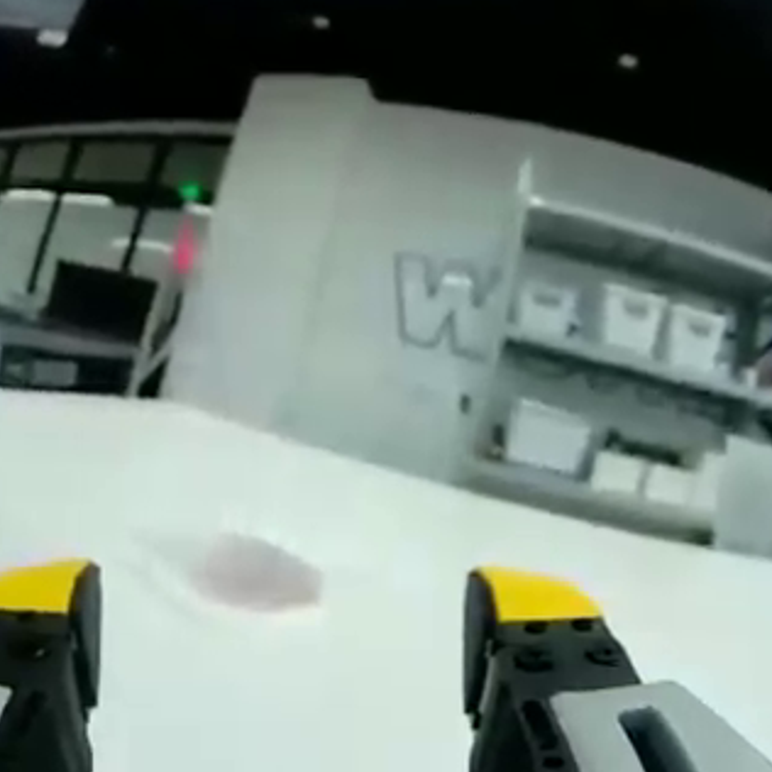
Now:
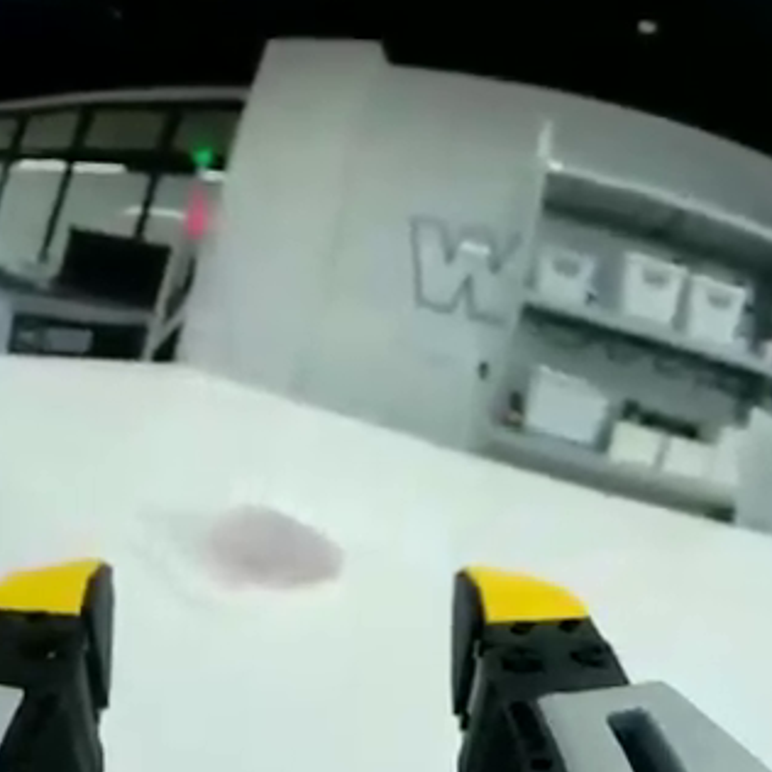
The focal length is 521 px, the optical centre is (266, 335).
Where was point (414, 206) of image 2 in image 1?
[398, 241]
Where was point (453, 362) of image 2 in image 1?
[435, 397]
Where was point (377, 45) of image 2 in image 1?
[363, 82]
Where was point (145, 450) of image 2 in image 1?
[138, 484]
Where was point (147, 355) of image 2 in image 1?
[133, 389]
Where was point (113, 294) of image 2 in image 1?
[100, 327]
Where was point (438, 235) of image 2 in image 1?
[422, 270]
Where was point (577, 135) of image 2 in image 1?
[558, 170]
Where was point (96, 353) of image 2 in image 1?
[83, 386]
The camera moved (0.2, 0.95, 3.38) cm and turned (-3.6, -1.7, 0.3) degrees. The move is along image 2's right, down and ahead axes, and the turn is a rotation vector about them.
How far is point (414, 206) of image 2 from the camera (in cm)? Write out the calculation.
Same point in image 1: (398, 241)
Lens distortion: small
Corrected for the turn = (398, 241) rotated by (3.6, 1.7, -0.3) degrees = (416, 205)
Disparity in x = 416 - 414 = 2 px, too small to triangulate
Estimated depth ≈ 272.4 cm
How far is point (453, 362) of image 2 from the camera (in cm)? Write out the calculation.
Same point in image 1: (435, 397)
Lens distortion: too large to triangulate
Estimated depth ≈ 259.2 cm
